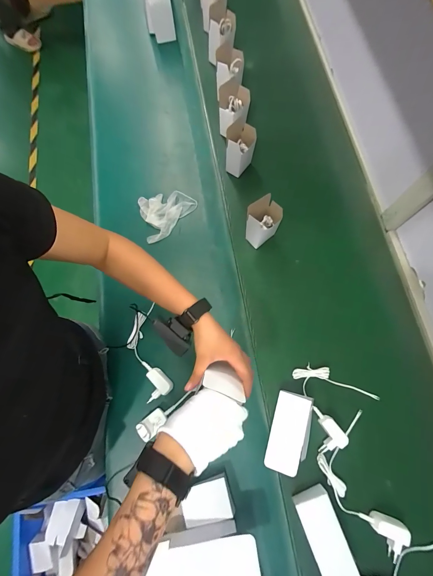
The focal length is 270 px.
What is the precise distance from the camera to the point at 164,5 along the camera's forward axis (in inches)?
33.82

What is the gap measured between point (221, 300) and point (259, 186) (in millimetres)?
354

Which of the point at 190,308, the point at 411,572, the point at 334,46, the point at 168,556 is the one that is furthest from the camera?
the point at 334,46

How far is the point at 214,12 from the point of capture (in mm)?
792

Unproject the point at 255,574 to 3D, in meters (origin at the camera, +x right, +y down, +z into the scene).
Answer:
(0.063, 0.463, 0.441)

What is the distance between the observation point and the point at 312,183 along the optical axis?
0.973 m

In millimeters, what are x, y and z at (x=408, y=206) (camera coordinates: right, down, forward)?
(451, -191, 642)

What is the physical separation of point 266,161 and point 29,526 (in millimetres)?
1463

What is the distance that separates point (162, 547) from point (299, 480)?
28.1 cm

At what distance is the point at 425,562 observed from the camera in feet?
1.685

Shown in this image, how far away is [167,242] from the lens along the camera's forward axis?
28.75 inches

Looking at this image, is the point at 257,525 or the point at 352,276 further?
the point at 352,276

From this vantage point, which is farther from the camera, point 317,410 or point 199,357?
point 317,410

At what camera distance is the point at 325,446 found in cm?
55.5

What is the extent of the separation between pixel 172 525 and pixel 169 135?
98.3 cm

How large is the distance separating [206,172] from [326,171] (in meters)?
0.434

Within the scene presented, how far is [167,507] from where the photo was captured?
27.6cm

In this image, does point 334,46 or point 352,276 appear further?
point 334,46

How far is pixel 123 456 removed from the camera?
575mm

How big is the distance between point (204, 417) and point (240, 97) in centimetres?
77.6

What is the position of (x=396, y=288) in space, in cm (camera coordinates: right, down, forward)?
(45.8, 0.2, 69.5)

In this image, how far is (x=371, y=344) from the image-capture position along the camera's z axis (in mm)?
702

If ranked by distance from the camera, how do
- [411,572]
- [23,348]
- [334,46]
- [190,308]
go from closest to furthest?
[23,348] < [190,308] < [411,572] < [334,46]
